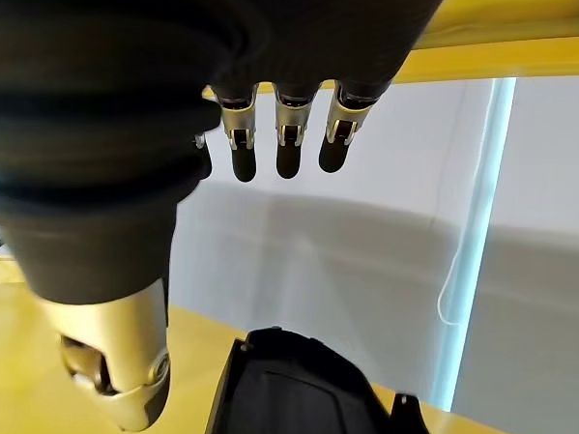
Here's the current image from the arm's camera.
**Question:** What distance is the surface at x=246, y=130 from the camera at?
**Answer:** approx. 15.6 centimetres

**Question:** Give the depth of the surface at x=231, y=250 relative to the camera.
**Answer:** approx. 80.9 centimetres

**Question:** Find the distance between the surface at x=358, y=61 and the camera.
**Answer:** approx. 7.8 centimetres

